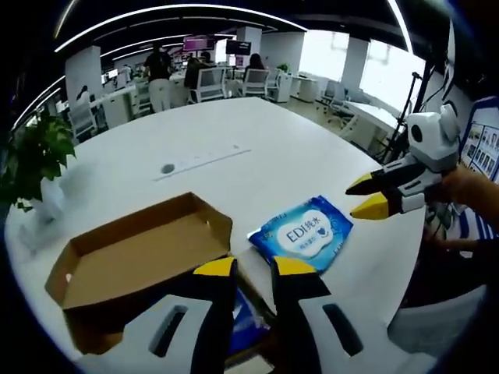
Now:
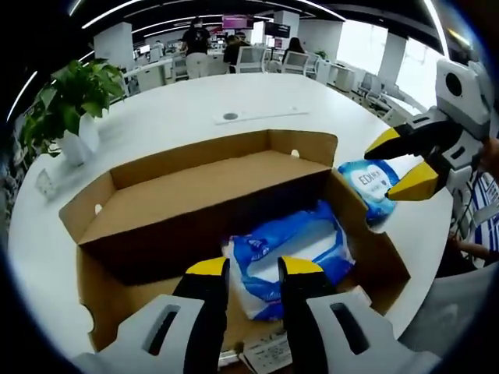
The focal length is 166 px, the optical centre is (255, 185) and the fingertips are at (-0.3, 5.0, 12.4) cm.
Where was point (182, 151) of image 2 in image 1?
[121, 223]
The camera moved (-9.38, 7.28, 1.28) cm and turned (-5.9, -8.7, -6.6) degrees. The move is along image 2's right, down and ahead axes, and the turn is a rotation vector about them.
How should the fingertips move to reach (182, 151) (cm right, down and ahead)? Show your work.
Match in image 1: (121, 223)
Lens distortion: too large to triangulate
Depth by eye ≈ 24.2 cm
Right of the camera ≈ -11.5 cm
Down from the camera ≈ -5.4 cm
From the fingertips = (right, down, depth) - fingertips = (-11.5, -5.4, 24.2) - (-0.3, 5.0, 12.4) = (-11.2, -10.4, 11.8) cm
Would the fingertips close on that exact spot? no
